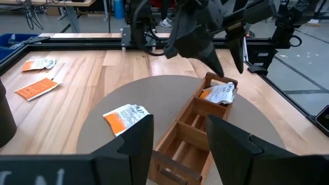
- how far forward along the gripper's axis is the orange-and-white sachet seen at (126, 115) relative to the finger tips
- 20.2 cm
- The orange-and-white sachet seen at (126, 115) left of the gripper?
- yes
